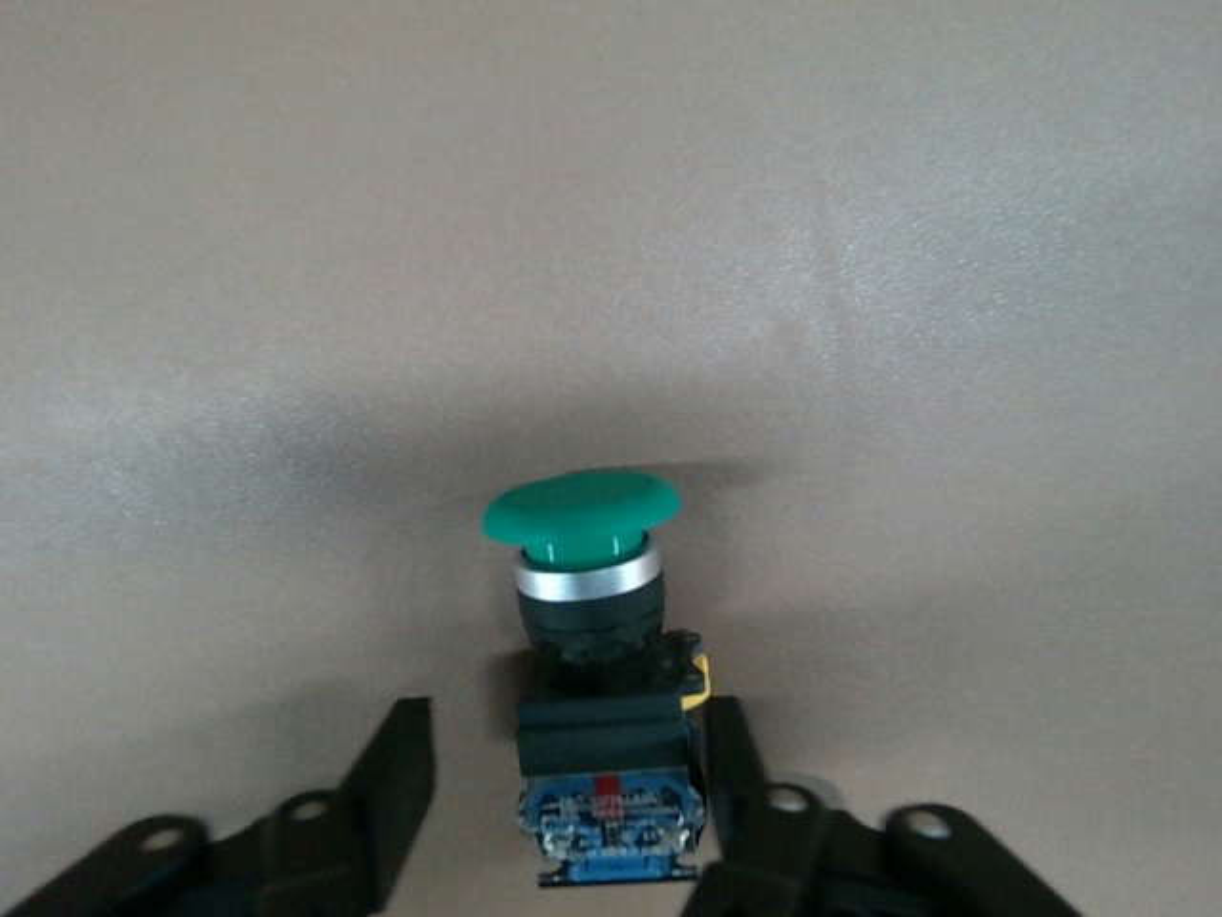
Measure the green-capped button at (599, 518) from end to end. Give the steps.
True size ≈ 3.6 cm
Opposite edges: (486, 534), (679, 507)
Apparent size = √((679 − 486)² + (534 − 507)²) = 195 px
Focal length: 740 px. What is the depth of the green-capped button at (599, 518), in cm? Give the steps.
Distance from the camera = focal length × true size / apparent size = 740 × 3.6 / 195 = 13.7 cm
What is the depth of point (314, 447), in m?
0.165
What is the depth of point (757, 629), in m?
0.163
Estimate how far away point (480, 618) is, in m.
0.167
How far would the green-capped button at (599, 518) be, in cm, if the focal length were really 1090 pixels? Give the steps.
Distance from the camera = focal length × true size / apparent size = 1090 × 3.6 / 195 = 20.1 cm
